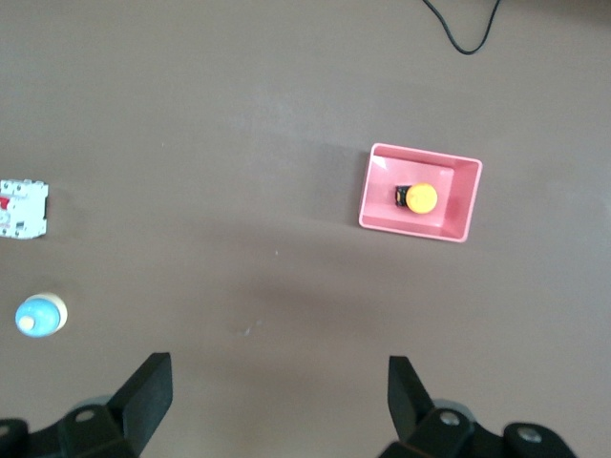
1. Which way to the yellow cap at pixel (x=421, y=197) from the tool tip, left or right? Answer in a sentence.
To bring the tool in line with the yellow cap at pixel (x=421, y=197), nudge it right.
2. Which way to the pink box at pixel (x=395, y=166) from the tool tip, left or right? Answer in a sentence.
To bring the tool in line with the pink box at pixel (x=395, y=166), nudge it right.
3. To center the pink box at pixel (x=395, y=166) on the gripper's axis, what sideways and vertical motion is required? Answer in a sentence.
To center the pink box at pixel (x=395, y=166) on the tool axis, the gripper moves 14.2 cm right and 10.9 cm up.
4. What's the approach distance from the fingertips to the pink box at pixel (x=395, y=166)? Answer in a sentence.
The approach depth from the fingertips to the pink box at pixel (x=395, y=166) is about 38.6 cm.
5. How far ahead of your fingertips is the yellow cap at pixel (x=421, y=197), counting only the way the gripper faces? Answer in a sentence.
For the fingertips to be even with the yellow cap at pixel (x=421, y=197), the arm must advance 28.9 cm.
